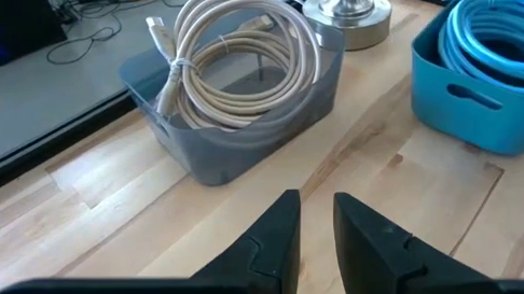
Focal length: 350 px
The grey bin located at (218,153) lies roughly 19.3cm from the fingertips.
The sideways correction needed to align the end effector with the teal bin located at (500,120) is 17.5cm to the right.
